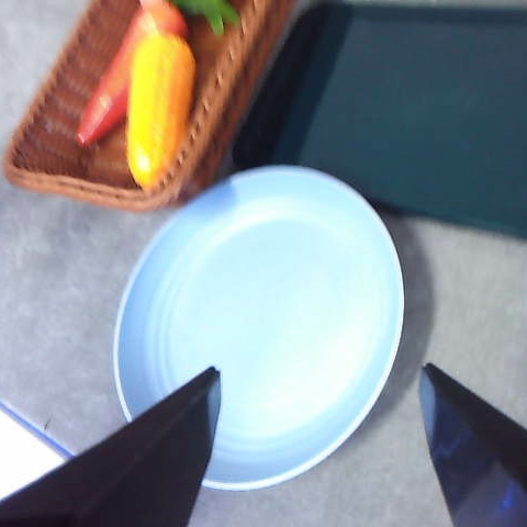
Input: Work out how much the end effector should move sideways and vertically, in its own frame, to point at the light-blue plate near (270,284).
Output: left by 1.3 inches / down by 2.4 inches
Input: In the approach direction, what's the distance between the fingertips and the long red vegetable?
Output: 14.0 inches
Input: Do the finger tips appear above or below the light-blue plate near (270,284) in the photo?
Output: below
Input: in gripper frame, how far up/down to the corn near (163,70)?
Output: up by 2.8 inches
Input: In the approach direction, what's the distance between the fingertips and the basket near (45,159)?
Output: 11.8 inches
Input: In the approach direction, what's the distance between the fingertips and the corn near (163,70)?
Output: 11.7 inches
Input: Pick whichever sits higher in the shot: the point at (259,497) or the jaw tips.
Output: the jaw tips
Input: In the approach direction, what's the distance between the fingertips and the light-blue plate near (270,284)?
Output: 7.8 inches
